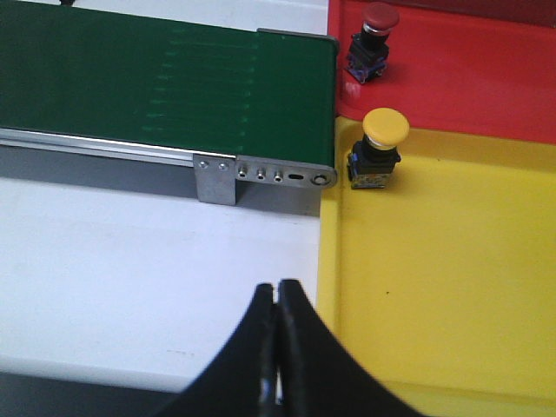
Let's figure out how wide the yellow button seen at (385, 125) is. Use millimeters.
36 millimeters
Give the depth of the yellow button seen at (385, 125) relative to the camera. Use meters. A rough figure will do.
0.35 meters
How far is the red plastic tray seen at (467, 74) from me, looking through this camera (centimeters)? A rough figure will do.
50 centimeters
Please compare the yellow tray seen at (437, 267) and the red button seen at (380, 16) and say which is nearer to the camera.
The yellow tray
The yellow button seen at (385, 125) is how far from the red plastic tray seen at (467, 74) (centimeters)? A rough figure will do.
22 centimeters
